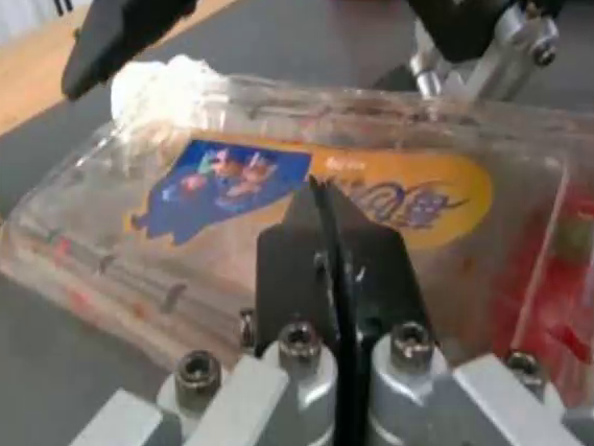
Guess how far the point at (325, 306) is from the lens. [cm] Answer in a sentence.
The point at (325, 306) has a depth from the camera of 10.3 centimetres.

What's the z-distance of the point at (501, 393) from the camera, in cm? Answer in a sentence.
From where the picture was taken, the point at (501, 393) is about 7.9 centimetres away.

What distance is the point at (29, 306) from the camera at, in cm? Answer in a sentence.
The point at (29, 306) has a depth from the camera of 21.1 centimetres.

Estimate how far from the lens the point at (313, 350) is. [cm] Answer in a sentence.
Relative to the camera, the point at (313, 350) sits at a depth of 9.0 centimetres.

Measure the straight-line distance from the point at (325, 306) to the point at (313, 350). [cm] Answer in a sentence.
The vector from the point at (325, 306) to the point at (313, 350) has a length of 1.4 centimetres.

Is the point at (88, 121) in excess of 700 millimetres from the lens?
No

